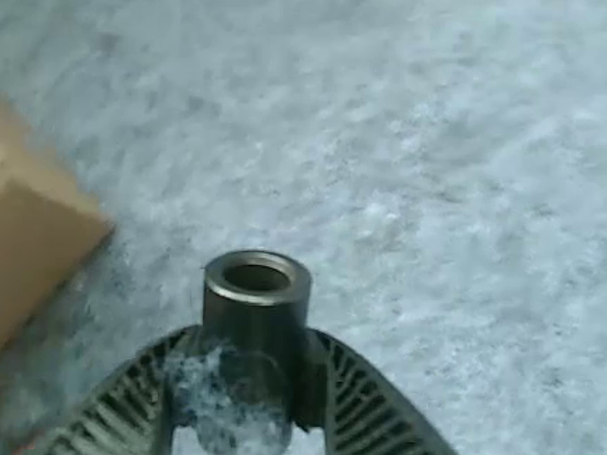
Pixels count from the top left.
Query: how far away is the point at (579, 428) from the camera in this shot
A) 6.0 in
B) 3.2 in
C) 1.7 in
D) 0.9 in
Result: A
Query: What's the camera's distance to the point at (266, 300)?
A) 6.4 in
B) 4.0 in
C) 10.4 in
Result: B
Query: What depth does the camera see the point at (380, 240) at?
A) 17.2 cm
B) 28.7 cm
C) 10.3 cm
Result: A
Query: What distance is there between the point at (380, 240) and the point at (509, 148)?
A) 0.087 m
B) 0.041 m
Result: B
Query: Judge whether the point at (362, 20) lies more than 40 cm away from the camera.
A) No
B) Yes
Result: A
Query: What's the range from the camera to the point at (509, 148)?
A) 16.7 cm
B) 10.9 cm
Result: A
